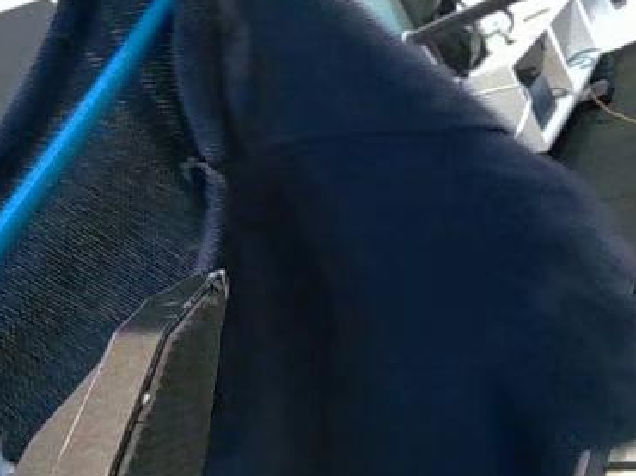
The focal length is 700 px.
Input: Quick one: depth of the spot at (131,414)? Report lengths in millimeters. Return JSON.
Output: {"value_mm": 78}
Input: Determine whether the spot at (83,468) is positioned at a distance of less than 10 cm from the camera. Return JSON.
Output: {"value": true}
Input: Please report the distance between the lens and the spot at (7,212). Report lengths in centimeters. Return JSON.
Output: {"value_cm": 16.6}
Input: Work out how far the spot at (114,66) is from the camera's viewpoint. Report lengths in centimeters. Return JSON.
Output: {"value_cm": 17.2}
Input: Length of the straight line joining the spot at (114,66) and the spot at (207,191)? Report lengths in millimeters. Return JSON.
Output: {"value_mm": 41}
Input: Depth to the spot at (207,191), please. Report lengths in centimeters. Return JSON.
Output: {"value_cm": 16.2}
